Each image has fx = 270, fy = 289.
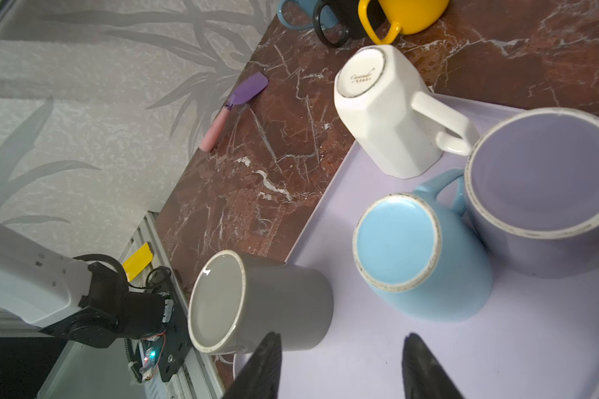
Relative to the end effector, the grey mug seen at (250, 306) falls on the left.
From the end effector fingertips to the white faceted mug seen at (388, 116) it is 0.165 metres.
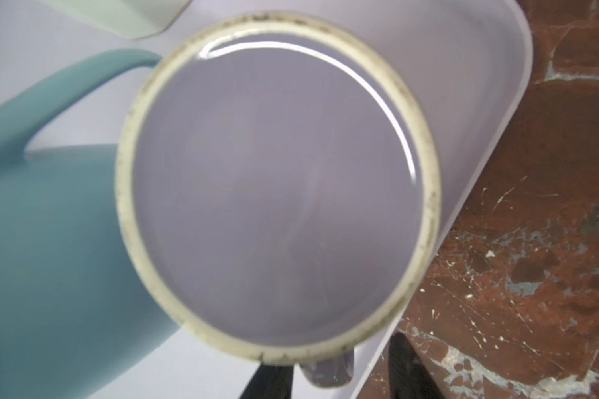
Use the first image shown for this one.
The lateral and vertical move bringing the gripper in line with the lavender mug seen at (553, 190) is 0.116 metres right and 0.024 metres up.
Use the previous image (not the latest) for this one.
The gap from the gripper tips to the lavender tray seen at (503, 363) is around 0.169 metres.
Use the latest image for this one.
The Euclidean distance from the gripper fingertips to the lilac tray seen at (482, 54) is 0.138 metres.
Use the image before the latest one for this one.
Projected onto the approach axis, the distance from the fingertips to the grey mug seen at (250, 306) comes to 0.087 metres.
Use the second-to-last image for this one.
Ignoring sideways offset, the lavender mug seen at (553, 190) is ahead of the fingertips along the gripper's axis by 0.064 metres.
